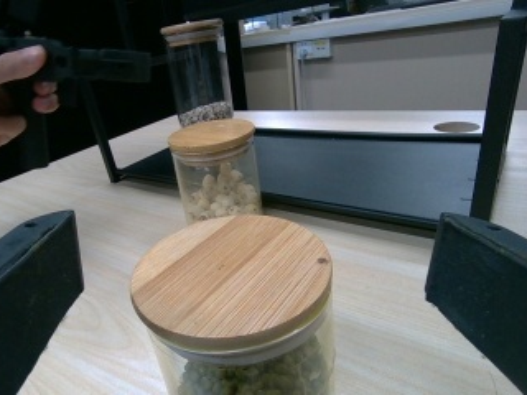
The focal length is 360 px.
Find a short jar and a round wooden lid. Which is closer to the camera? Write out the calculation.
Short jar: pixel (213, 148), depth ≈ 27.8 cm
Round wooden lid: pixel (233, 277), depth ≈ 12.9 cm
Compare the depths: 12.9 < 27.8
Closer: round wooden lid
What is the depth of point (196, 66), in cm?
42.7
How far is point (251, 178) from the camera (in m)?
0.307
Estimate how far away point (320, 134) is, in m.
0.535
